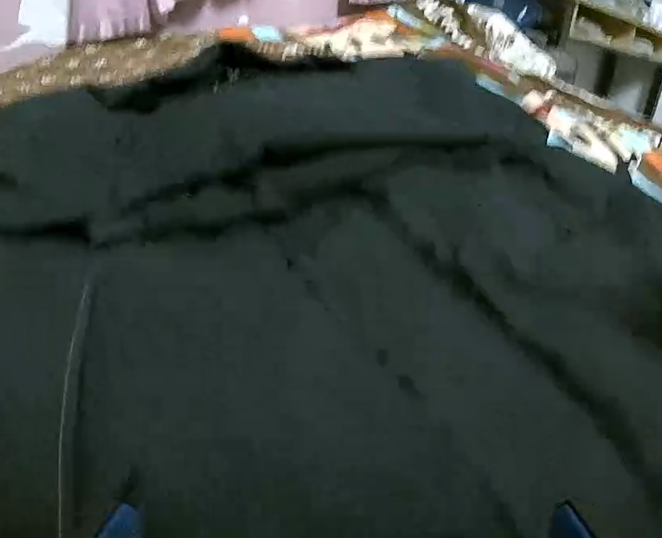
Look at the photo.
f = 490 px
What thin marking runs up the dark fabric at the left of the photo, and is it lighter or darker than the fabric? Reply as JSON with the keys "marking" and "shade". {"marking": "line", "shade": "lighter"}
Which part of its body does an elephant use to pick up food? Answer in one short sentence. An elephant picks up food with its trunk.
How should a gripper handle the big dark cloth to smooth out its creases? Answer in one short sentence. Pinch it gently by an edge and pull slowly until the folds flatten.
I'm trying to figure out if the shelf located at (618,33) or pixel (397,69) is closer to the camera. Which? pixel (397,69)
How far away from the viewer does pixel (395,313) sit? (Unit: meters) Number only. 0.223
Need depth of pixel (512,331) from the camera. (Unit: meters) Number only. 0.216
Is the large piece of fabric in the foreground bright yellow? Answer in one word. No
